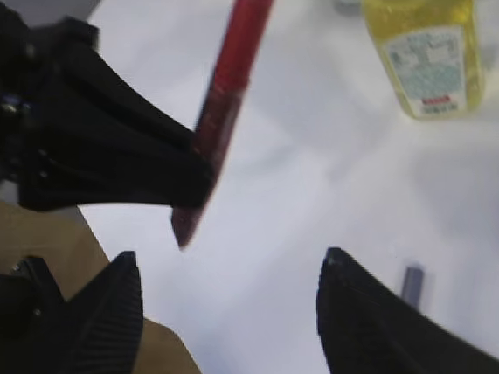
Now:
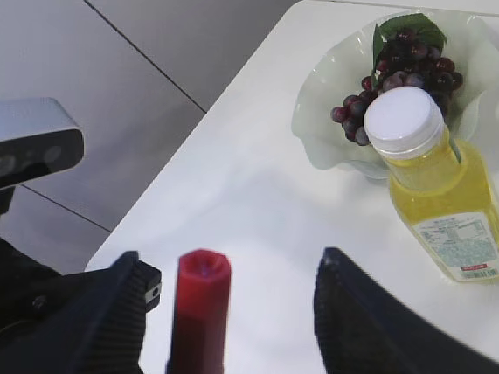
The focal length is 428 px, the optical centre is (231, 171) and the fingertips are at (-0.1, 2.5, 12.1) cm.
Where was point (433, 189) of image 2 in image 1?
out of view
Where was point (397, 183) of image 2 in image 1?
out of view
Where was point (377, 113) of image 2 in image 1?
out of view
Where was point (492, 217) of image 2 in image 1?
[469, 37]
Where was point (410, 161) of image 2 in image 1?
out of view
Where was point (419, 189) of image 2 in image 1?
out of view
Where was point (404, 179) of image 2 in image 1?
out of view
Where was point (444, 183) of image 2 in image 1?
out of view
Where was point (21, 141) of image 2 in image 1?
out of view
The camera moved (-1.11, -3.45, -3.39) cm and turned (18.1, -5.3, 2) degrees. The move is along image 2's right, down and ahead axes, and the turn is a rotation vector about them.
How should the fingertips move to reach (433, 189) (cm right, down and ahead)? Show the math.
Same point in image 1: out of view, so can't triangulate
Estimated depth ≈ 27.4 cm
Right of the camera = (x - centre x) × depth / focal length = (433 - 231) × 27.4 / 428 = 12.9 cm
Down from the camera = (y - centre y) × depth / focal length = (189 - 171) × 27.4 / 428 = 1.2 cm
Offset = (right, down, depth) - fingertips = (12.9, 1.2, 27.4) - (-0.1, 2.5, 12.1) = (13.0, -1.3, 15.3) cm
Between the fingers? no
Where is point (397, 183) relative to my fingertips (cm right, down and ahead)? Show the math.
Same point in image 1: out of view, so can't triangulate
Estimated depth ≈ 29.3 cm
Right of the camera = (x - centre x) × depth / focal length = (397 - 231) × 29.3 / 428 = 11.4 cm
Down from the camera = (y - centre y) × depth / focal length = (183 - 171) × 29.3 / 428 = 0.8 cm
Offset = (right, down, depth) - fingertips = (11.4, 0.8, 29.3) - (-0.1, 2.5, 12.1) = (11.5, -1.7, 17.2) cm
Between the fingers? no
